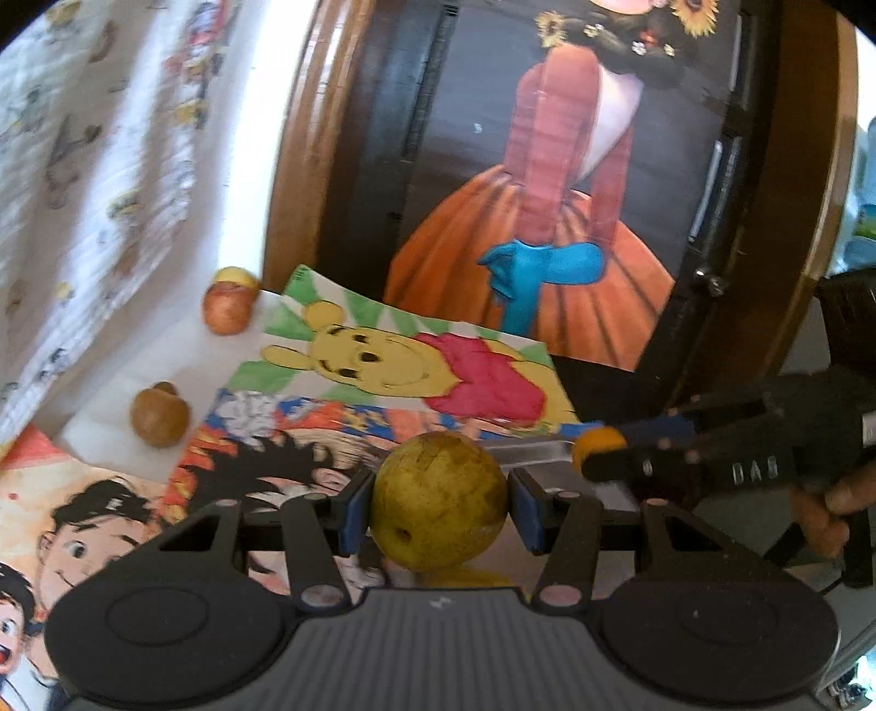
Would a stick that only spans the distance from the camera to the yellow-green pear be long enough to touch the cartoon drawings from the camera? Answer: no
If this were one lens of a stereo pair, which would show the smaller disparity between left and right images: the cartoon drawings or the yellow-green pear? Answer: the cartoon drawings
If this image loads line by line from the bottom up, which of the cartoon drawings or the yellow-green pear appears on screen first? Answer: the yellow-green pear
